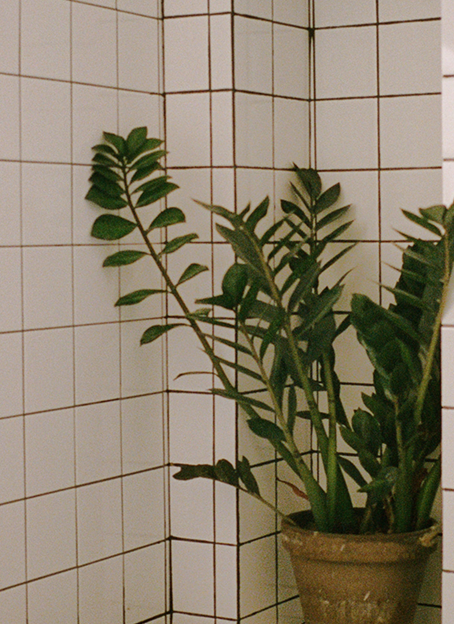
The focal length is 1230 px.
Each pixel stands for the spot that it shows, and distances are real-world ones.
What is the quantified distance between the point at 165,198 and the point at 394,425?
1.99ft

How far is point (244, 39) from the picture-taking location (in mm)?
2263

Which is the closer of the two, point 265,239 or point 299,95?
point 265,239

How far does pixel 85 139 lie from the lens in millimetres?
2125

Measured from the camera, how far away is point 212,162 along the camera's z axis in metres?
2.24

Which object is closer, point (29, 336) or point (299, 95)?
point (29, 336)

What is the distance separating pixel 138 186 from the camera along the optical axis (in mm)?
2237

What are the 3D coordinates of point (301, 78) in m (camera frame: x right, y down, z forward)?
(0.15, -0.46, 2.45)

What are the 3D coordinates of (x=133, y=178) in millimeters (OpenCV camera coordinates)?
(-161, -229, 2120)

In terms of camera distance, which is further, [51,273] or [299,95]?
[299,95]

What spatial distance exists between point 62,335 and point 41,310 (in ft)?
0.23

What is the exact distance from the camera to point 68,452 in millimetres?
2100

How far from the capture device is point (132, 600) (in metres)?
2.25

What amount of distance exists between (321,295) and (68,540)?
60cm

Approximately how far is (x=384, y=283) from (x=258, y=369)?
1.04 feet

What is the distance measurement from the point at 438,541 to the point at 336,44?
1.00 meters

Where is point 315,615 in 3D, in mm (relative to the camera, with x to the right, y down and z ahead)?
(157, 537, 2148)

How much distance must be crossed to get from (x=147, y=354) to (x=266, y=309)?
35cm

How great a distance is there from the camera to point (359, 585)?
6.84ft

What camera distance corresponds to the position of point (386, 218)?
7.87ft

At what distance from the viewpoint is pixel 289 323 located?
2053mm
